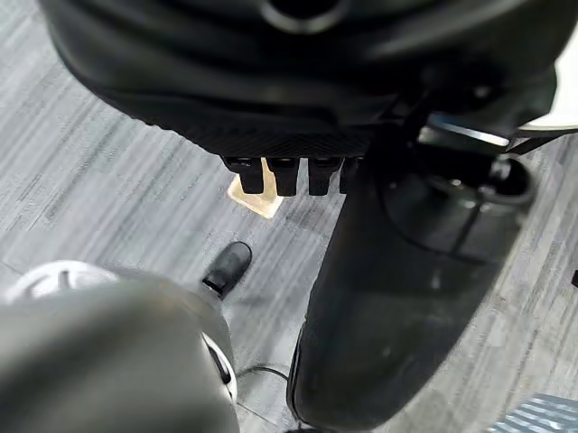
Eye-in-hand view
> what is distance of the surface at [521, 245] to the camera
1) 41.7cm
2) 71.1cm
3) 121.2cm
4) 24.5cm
2) 71.1cm
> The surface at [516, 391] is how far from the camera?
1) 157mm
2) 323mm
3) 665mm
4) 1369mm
3) 665mm
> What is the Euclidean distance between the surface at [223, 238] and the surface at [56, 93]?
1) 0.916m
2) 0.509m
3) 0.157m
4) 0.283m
2) 0.509m
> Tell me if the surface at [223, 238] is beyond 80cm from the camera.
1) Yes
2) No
2) No
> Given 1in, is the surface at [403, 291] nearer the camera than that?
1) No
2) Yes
1) No
